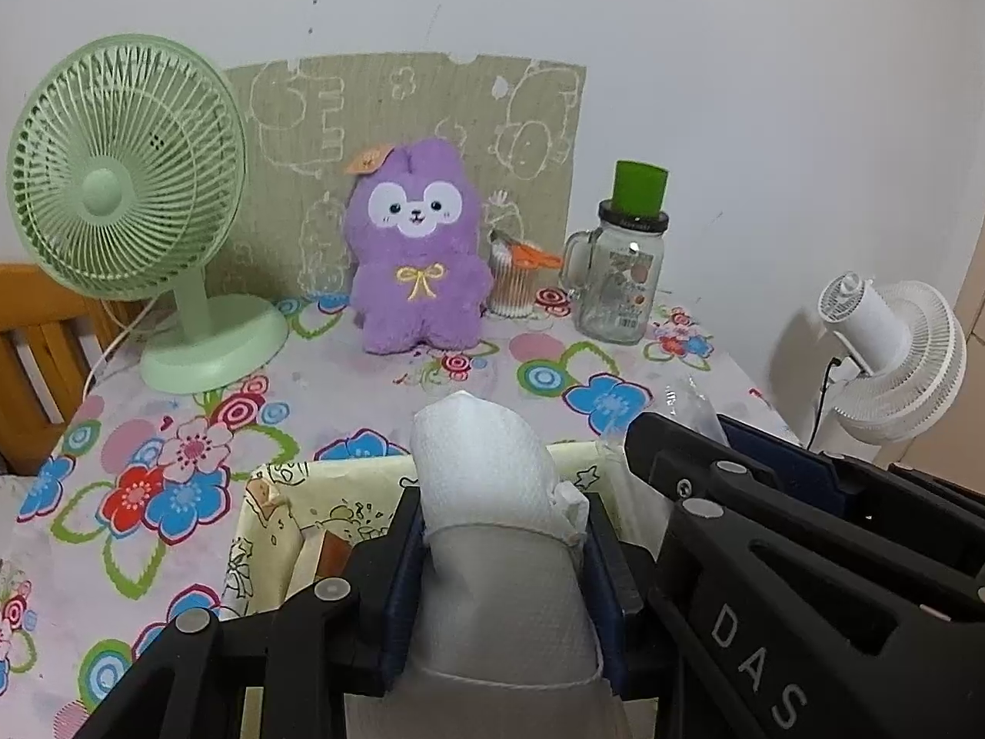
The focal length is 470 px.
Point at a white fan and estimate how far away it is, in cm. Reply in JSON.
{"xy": [900, 332], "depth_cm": 52.7}
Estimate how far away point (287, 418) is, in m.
0.366
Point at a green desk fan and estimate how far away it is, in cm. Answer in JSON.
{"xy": [128, 144], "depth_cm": 21.5}
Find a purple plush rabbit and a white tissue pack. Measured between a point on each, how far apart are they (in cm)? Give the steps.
Purple plush rabbit: pixel (422, 284), depth ~ 42.5 cm
White tissue pack: pixel (503, 700), depth ~ 7.0 cm
Offset across the image ~ 16.0 cm
Depth offset = 42.5 - 7.0 = 35.5 cm
Total distance = sqrt(offset across the image**2 + depth offset**2) = sqrt(16.0**2 + 35.5**2) = 38.9 cm
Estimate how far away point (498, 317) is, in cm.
52.1
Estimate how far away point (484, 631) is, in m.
0.075
